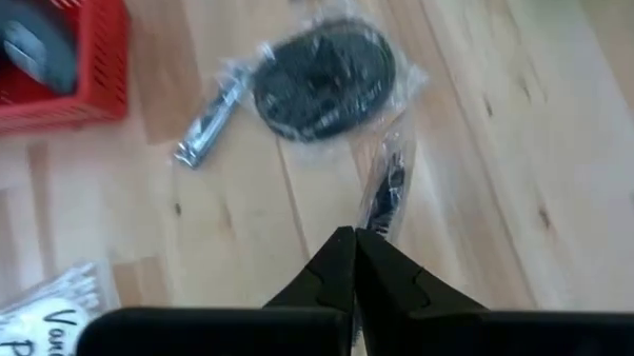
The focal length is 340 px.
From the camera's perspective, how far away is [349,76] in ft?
0.735

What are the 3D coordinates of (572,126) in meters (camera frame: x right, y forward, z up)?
(0.162, 0.213, 0.032)

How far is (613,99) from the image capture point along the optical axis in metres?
0.213

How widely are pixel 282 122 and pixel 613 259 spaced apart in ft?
0.714

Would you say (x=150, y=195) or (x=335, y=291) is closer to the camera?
(x=335, y=291)

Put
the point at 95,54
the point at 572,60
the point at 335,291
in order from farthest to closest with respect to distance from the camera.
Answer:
the point at 572,60 > the point at 95,54 > the point at 335,291

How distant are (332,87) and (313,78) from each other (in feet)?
0.046

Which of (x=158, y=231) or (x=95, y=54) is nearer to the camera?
(x=95, y=54)

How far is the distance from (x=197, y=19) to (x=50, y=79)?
0.103 metres

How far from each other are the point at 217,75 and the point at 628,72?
27.0cm

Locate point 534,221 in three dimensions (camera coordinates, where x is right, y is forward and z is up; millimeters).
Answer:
(133, 206, -27)

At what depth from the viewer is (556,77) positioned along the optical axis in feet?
0.717

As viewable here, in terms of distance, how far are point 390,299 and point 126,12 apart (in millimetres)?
281

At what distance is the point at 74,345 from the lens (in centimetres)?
19.3

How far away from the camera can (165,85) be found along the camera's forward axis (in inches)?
9.58

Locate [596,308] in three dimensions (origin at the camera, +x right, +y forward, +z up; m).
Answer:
(0.163, 0.195, -0.076)

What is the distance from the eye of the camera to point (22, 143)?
9.70 inches

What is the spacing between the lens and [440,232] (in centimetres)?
21.0

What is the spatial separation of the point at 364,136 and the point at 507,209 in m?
0.099

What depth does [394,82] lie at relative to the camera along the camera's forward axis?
226mm

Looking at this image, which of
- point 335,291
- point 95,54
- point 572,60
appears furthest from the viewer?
point 572,60

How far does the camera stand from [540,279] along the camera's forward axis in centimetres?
20.0
